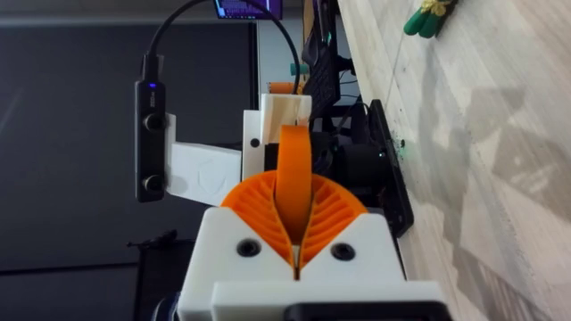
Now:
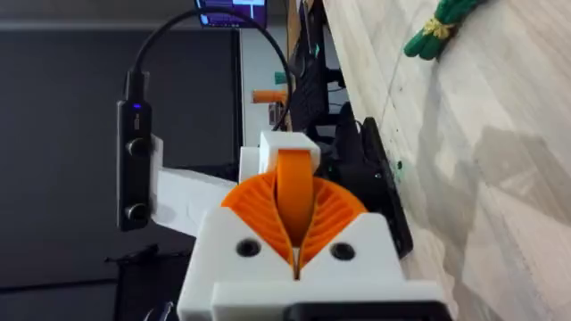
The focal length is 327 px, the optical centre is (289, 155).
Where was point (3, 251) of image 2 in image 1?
[33, 235]
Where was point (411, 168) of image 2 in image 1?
[413, 145]
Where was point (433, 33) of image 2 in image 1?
[430, 10]
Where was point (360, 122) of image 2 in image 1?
[367, 105]
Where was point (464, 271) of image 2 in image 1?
[461, 236]
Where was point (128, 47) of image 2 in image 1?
[148, 41]
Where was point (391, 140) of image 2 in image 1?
[395, 120]
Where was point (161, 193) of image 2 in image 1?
[175, 165]
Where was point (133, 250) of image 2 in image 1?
[153, 236]
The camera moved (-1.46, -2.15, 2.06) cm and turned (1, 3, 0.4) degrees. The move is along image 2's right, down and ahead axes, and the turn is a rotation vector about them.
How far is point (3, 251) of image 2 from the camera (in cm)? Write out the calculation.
Match in image 1: (33, 235)
Lens distortion: small
Without the rotation = (33, 235) rotated by (-1, -3, -0.4) degrees = (4, 247)
Shift in y = 247 - 251 = -4 px, too small to triangulate
Estimated depth ≈ 187.0 cm
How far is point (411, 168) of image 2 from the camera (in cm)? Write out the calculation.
Match in image 1: (413, 145)
Lens distortion: small
Without the rotation = (413, 145) rotated by (-1, -3, -0.4) degrees = (394, 150)
Shift in y = 150 - 168 = -18 px
Pixels from centre = 150 - 155 = -5 px
Depth = (focal length · move down - pixels from centre · move ahead) / shift = (327 · (-2.15) - (-5) · 2.06) / (-18) = (-703.05 - (-10.3)) / (-18) = -692.75 / (-18) = 38.5 cm
